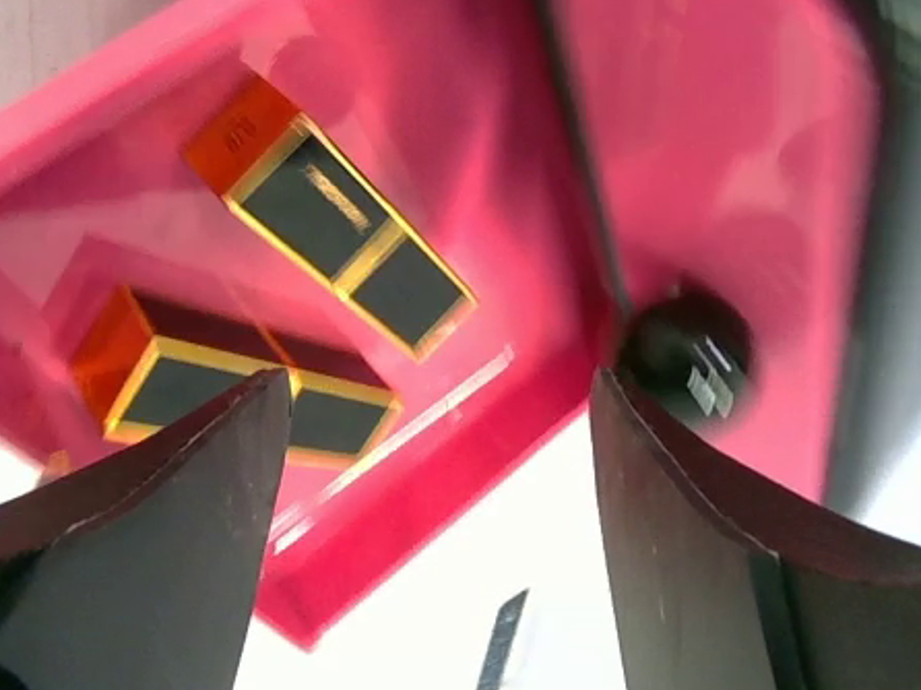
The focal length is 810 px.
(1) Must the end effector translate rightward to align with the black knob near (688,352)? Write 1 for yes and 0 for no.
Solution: 1
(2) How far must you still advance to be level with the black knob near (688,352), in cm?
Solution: 1.0 centimeters
